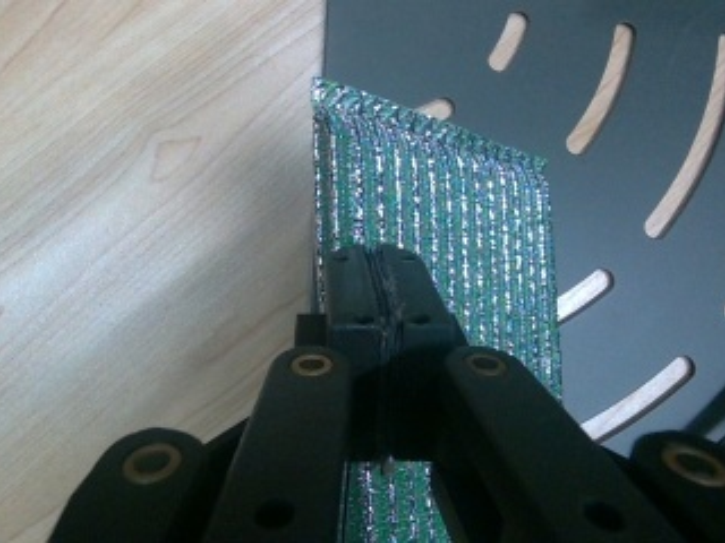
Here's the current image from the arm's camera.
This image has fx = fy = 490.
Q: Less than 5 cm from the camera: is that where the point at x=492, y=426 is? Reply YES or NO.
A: NO
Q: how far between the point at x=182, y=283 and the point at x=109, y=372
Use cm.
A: approx. 3.6 cm
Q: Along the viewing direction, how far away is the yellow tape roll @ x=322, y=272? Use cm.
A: I can't tell, because I don't see any yellow tape roll.
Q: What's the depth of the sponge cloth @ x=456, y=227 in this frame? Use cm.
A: approx. 14.2 cm
